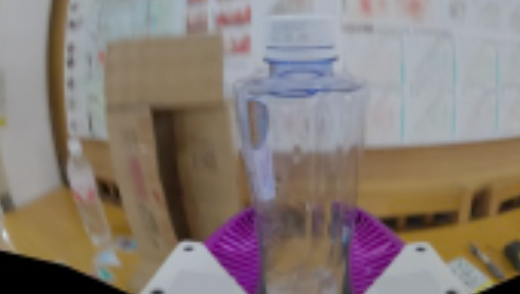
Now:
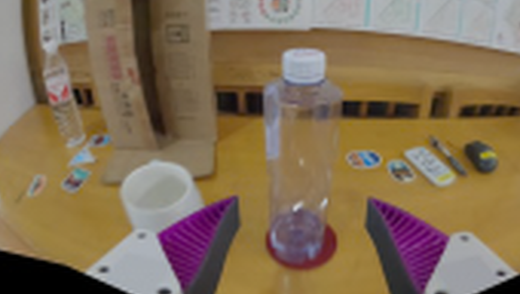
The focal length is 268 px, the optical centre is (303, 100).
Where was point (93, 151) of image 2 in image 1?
[119, 255]
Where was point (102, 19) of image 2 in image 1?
[125, 139]
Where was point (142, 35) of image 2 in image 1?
[168, 156]
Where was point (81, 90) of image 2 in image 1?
[108, 183]
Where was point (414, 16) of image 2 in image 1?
[450, 122]
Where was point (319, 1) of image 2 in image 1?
[352, 118]
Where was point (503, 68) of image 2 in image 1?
out of view
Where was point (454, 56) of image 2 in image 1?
[492, 153]
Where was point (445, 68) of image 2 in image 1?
[483, 168]
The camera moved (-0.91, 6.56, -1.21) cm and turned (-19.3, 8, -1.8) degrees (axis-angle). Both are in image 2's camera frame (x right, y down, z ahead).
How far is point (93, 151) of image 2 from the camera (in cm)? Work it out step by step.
In image 1: (119, 255)
Lens distortion: too large to triangulate
Estimated depth ≈ 41.0 cm
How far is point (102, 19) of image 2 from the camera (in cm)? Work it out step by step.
In image 1: (125, 139)
Lens distortion: too large to triangulate
Estimated depth ≈ 32.1 cm
